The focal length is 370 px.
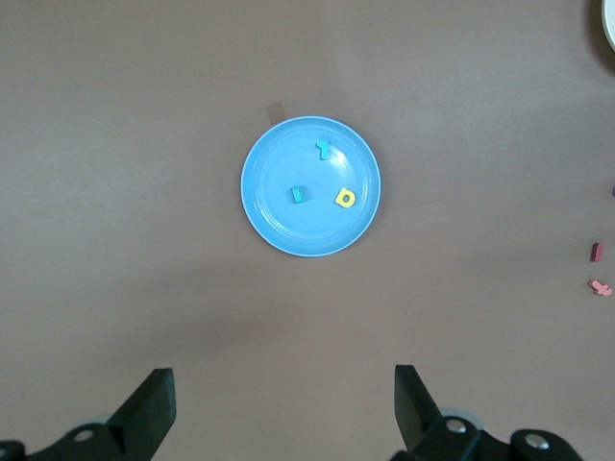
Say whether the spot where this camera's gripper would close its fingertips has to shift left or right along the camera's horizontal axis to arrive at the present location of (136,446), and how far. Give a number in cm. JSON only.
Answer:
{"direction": "left", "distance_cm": 4.5}

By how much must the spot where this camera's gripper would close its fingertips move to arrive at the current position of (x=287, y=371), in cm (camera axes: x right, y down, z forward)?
(-2.6, 15.5, 42.7)

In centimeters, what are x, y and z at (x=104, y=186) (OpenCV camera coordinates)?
(-30.9, -7.2, 55.5)

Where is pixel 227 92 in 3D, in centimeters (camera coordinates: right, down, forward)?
(-11.9, -20.4, 53.3)

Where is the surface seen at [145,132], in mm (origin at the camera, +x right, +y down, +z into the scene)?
(-241, -150, 542)

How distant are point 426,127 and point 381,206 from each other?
0.423ft

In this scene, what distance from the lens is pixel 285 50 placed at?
1.716 feet

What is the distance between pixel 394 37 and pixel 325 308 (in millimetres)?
406

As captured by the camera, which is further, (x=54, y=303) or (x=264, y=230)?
(x=54, y=303)

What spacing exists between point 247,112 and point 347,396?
46.4cm

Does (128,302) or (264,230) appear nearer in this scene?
(264,230)

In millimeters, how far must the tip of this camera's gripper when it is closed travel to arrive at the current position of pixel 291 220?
396

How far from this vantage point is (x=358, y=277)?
1.862ft

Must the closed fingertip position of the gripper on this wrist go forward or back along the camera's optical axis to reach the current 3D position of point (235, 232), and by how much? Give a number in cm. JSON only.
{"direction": "forward", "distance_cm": 39.7}

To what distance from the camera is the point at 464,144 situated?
1.763 feet

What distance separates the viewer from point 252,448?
2.008ft

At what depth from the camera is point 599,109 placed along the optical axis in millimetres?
528

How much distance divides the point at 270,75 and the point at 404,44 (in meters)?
0.193

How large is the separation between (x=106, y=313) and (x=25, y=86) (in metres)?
0.354

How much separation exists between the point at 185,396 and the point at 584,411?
25.26 inches

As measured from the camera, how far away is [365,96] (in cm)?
53.0

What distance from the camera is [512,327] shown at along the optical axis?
57.5 cm

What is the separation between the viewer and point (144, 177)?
552mm

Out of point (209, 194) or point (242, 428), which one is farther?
point (242, 428)

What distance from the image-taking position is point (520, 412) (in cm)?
59.4
